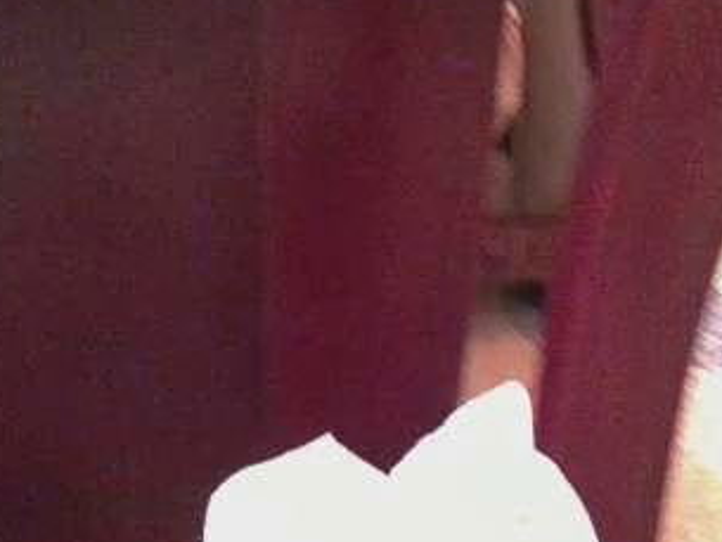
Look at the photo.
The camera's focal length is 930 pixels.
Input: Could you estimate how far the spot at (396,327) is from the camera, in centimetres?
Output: Maybe 76.5cm.
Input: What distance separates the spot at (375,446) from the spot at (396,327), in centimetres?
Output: Just about 10.8cm.
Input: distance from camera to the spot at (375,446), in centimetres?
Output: Approximately 79.0cm.
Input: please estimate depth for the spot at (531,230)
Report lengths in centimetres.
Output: Roughly 122.3cm from the viewpoint.
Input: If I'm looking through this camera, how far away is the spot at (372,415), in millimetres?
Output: The camera is 777mm from the spot at (372,415).
